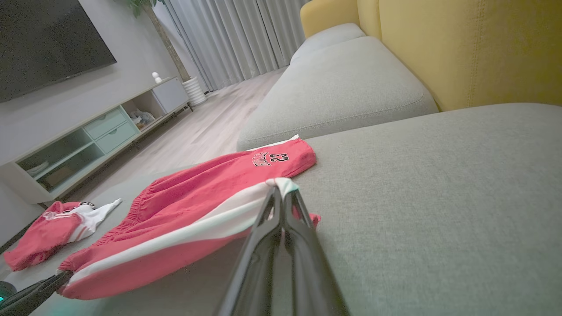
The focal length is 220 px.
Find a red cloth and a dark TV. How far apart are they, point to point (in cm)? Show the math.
Red cloth: pixel (186, 193), depth ≈ 34.3 cm
Dark TV: pixel (53, 48), depth ≈ 180.6 cm
Offset in the image plane ≈ 221.6 cm
Depth offset = 180.6 − 34.3 = 146.3 cm
Total distance = √(offset in the image plane² + depth offset²) = √(221.6² + 146.3²) = 265.5 cm
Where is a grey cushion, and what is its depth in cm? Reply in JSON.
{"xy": [348, 89], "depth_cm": 61.8}
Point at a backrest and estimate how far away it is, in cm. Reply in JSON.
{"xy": [479, 46], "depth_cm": 37.9}
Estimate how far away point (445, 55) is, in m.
0.46
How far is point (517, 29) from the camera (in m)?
0.33
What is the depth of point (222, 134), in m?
1.83
